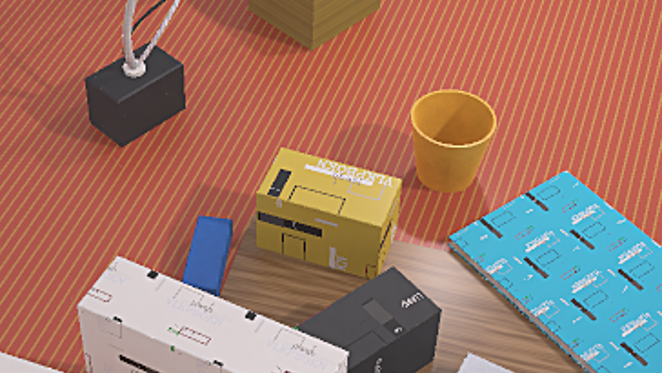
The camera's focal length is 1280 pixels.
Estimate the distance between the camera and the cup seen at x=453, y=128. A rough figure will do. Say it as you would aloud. one hundred thirty-six centimetres
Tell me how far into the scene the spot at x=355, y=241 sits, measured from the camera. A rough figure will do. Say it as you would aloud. one hundred twenty-two centimetres
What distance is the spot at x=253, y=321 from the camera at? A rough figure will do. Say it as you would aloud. one hundred one centimetres
